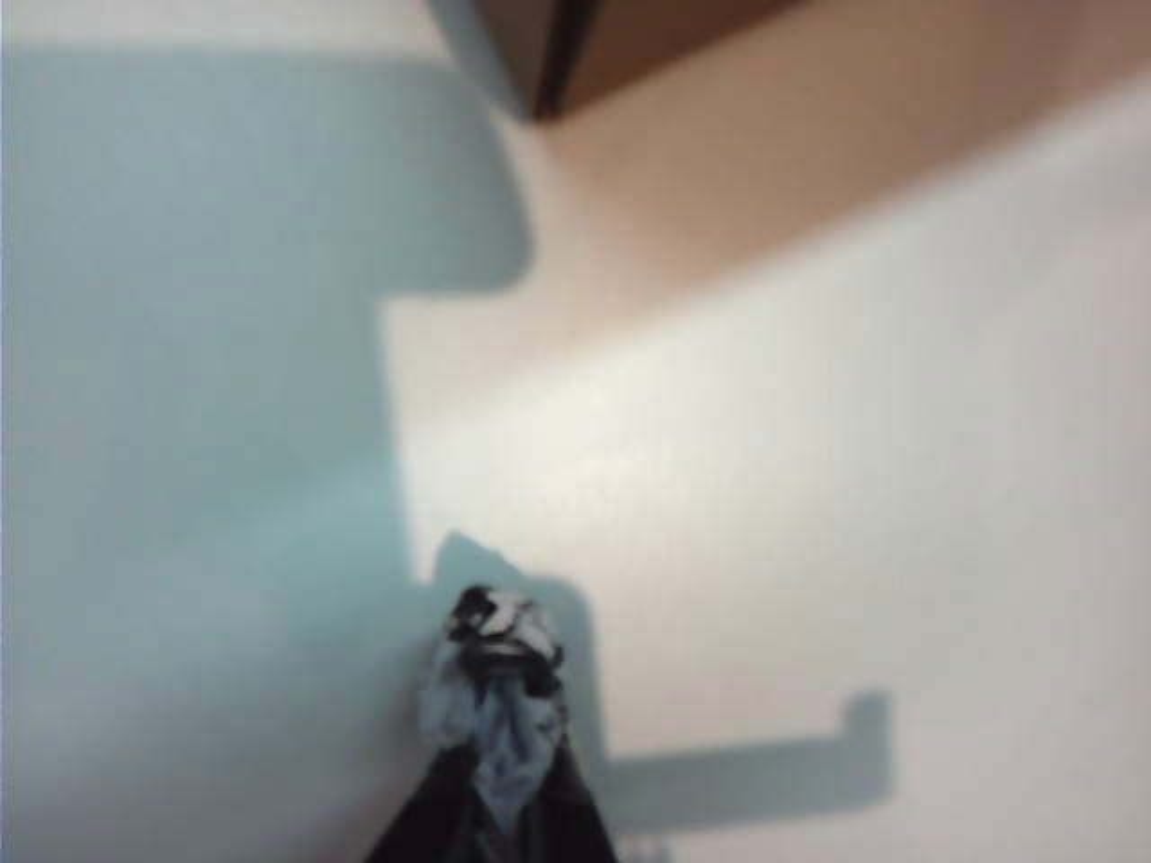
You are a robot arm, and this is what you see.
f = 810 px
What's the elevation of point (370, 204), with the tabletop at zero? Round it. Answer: Approx. 0 cm.
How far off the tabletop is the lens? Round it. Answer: Approx. 11 cm.
